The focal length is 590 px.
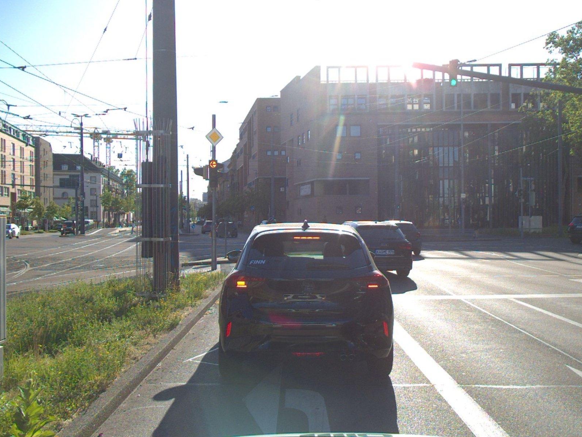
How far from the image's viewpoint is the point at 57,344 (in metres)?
6.76

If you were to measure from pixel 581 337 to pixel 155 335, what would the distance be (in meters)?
5.53

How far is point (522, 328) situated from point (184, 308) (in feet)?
16.8

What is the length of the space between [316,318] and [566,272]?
1418 cm

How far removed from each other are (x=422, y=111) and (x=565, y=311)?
67727 millimetres

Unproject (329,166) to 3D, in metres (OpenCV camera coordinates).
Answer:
(4.96, -6.31, 74.59)

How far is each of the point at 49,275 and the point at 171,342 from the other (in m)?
13.5

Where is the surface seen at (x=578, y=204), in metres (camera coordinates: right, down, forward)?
(36.26, -1.68, 72.72)

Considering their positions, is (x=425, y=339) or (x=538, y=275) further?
(x=538, y=275)

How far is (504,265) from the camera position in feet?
64.0

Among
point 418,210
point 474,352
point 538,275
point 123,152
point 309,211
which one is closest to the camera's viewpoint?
point 474,352

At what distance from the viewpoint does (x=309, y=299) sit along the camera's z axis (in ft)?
17.4

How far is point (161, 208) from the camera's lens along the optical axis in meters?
10.2

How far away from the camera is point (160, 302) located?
380 inches

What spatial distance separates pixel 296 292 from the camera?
5277 millimetres

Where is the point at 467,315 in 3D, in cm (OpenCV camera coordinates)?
(284, 149, 938)

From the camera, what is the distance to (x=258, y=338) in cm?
526

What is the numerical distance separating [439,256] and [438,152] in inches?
1944

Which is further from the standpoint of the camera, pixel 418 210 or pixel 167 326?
pixel 418 210

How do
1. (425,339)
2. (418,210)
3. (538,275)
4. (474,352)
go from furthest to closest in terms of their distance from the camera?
(418,210), (538,275), (425,339), (474,352)

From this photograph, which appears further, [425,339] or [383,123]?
[383,123]

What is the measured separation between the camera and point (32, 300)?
10.6m

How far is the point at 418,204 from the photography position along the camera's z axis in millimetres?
72134
